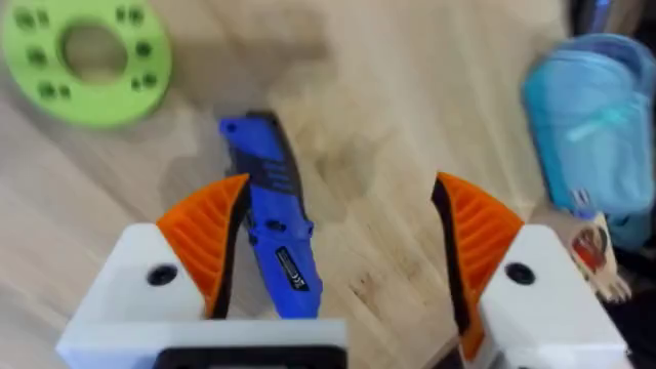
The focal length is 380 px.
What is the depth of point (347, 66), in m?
0.329
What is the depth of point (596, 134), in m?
0.390
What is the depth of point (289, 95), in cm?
31.6
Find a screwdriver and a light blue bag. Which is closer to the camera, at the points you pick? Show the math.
Screwdriver: pixel (273, 231), depth ~ 30.9 cm
Light blue bag: pixel (588, 122), depth ~ 38.3 cm
Depths: 30.9 < 38.3
Closer to the camera: screwdriver
